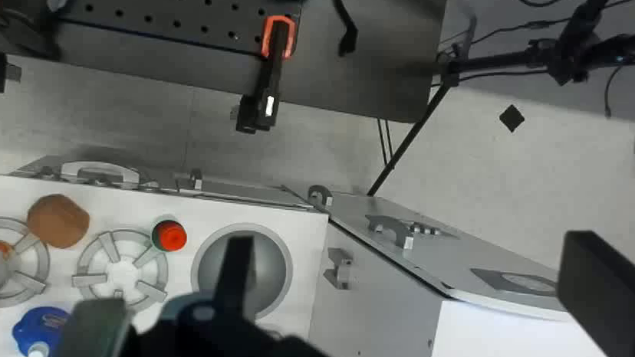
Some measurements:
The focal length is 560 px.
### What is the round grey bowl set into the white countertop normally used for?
It is a sink basin, normally used for holding water for washing things.

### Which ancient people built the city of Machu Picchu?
The Inca

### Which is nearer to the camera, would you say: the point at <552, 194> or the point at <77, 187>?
the point at <77, 187>

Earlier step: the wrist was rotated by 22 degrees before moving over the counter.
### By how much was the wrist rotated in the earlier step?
The wrist was rotated by 22 degrees.

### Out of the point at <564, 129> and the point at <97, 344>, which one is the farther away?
the point at <564, 129>

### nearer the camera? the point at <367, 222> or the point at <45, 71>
the point at <367, 222>

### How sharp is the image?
Slightly soft and grainy

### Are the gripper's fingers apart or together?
Apart; the gripper is open

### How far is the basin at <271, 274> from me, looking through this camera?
904 mm

